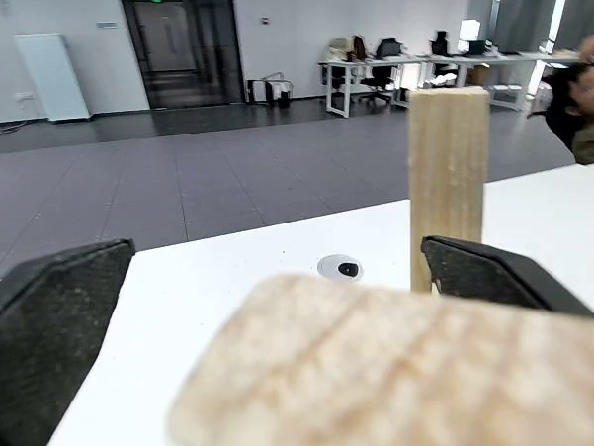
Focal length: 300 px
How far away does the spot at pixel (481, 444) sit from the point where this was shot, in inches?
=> 1.2 inches from the camera.
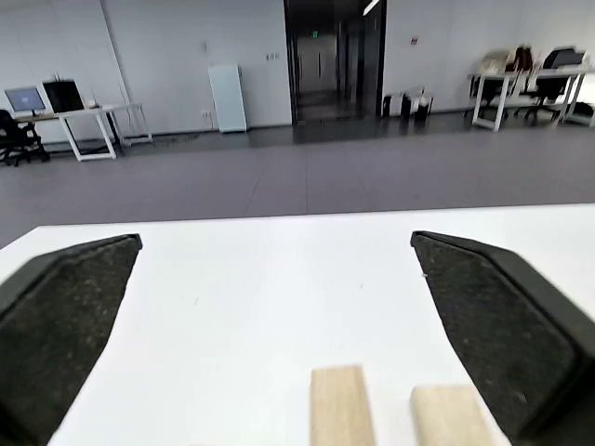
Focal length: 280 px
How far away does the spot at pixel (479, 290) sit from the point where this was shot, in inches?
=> 2.6 inches from the camera.
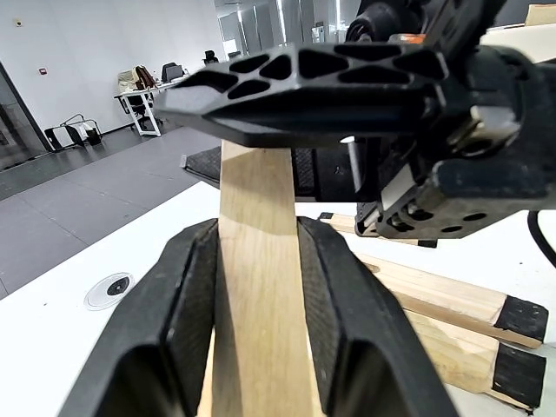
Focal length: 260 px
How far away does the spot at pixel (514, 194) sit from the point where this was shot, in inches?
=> 3.0 inches from the camera.
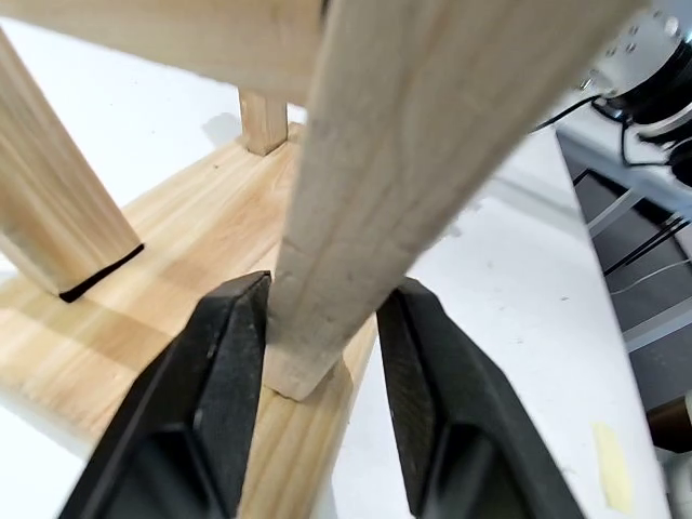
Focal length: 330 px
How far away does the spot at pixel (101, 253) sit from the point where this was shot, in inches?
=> 6.2 inches from the camera.
